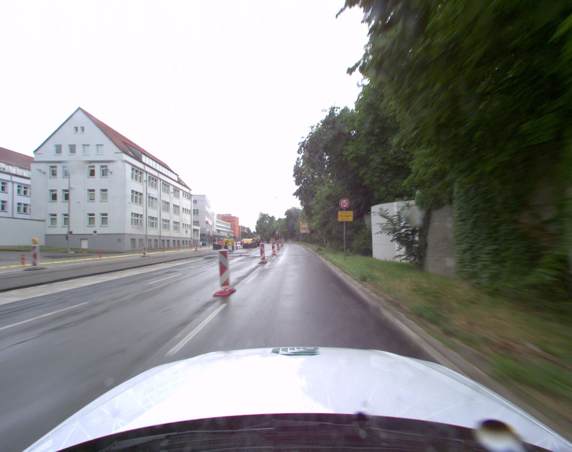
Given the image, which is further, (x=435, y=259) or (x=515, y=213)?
(x=435, y=259)

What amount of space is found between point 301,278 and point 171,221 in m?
58.7

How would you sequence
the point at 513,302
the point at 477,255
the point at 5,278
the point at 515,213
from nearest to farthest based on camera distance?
the point at 513,302 < the point at 515,213 < the point at 477,255 < the point at 5,278

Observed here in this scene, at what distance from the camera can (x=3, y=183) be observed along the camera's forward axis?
5906 cm

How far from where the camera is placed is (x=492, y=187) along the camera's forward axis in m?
7.99

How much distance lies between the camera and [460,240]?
9.12 meters

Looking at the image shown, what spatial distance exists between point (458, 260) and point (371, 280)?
296cm

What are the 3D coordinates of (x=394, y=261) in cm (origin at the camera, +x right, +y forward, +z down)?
(653, 1717, 211)

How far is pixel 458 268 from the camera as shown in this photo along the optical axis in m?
9.28

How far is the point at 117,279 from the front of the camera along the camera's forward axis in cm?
1185

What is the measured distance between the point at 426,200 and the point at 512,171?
553cm

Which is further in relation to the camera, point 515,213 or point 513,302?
point 515,213

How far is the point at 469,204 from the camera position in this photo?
856cm

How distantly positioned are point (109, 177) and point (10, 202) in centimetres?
3089

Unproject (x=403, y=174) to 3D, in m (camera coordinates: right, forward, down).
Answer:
(8.74, 21.40, -3.73)

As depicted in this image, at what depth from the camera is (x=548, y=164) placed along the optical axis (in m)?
6.84

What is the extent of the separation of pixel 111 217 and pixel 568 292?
51.7 m

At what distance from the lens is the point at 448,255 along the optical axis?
473 inches

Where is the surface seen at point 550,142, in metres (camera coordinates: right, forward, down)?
(5.49, 5.97, -1.70)

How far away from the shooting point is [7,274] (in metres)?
13.1

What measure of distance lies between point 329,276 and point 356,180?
18.1m

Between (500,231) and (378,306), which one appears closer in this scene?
(378,306)

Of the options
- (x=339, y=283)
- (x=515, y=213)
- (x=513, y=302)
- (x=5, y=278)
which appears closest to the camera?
(x=513, y=302)
